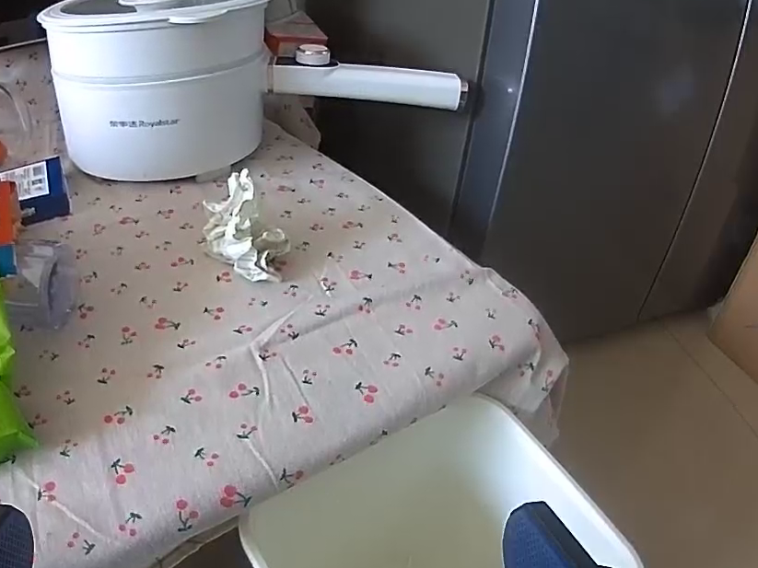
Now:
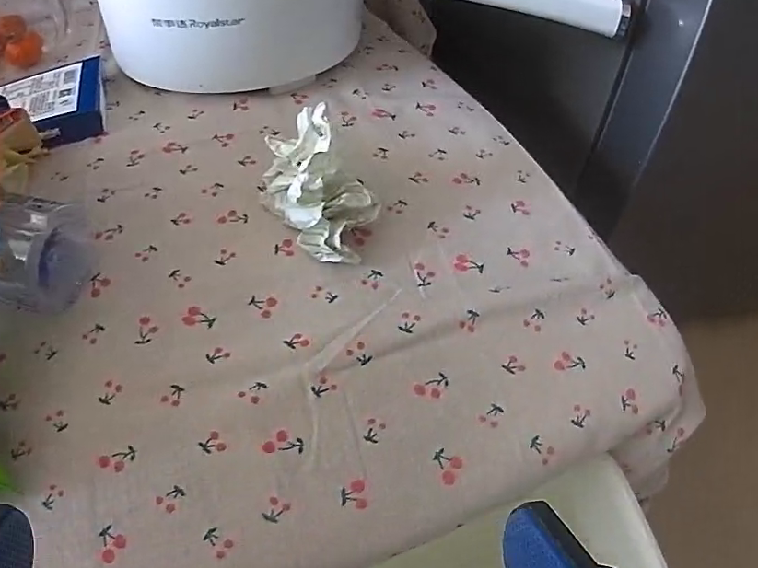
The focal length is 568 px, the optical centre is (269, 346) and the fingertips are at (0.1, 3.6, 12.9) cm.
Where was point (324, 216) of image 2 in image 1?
[253, 246]
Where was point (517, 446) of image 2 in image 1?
[415, 375]
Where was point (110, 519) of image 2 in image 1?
[119, 455]
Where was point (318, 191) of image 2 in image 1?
[247, 230]
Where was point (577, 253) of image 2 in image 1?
[441, 261]
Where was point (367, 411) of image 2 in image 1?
[301, 366]
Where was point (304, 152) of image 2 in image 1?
[234, 204]
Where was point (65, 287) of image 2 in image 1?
[60, 312]
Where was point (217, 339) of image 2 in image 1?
[183, 335]
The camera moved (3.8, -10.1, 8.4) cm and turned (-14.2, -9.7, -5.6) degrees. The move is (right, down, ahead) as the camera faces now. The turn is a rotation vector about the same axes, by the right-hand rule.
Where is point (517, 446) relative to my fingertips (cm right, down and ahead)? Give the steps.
Match in image 1: (415, 375)
Lens distortion: significant, but it mostly cancels in the depth
Corrected for the turn = (415, 375) rotated by (14.2, 9.7, 5.6) degrees = (530, 250)
Shift in y = 250 − 446 = -196 px
Pixels from centre = 250 − 346 = -96 px
Depth = (focal length × move down − pixels from centre × move ahead) / shift = (568 × (-10.1) − (-96) × 8.4) / (-196) = (-5736.8 − (-806.4)) / (-196) = -4930.4 / (-196) = 25.2 cm
Right of the camera ≈ 11.9 cm
Down from the camera ≈ 4.8 cm
From the fingertips = (right, down, depth) − fingertips = (11.9, 4.8, 25.2) − (0.1, 3.6, 12.9) = (11.8, 1.2, 12.3) cm
Is that point where the fingertips would close? no
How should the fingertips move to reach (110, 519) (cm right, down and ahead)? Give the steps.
Match in image 1: (119, 455)
Lens distortion: small
Corrected for the turn = (119, 455) rotated by (14.2, 9.7, 5.6) degrees = (217, 302)
Shift in y = 302 − 519 = -217 px
Pixels from centre = 302 − 346 = -44 px
Depth = (focal length × move down − pixels from centre × move ahead) / shift = (568 × (-10.1) − (-44) × 8.4) / (-217) = (-5736.8 − (-369.6)) / (-217) = -5367.2 / (-217) = 24.7 cm
Right of the camera ≈ -7.3 cm
Down from the camera ≈ 8.0 cm
From the fingertips = (right, down, depth) − fingertips = (-7.3, 8.0, 24.7) − (0.1, 3.6, 12.9) = (-7.4, 4.4, 11.8) cm
Is that point where the fingertips would close? no
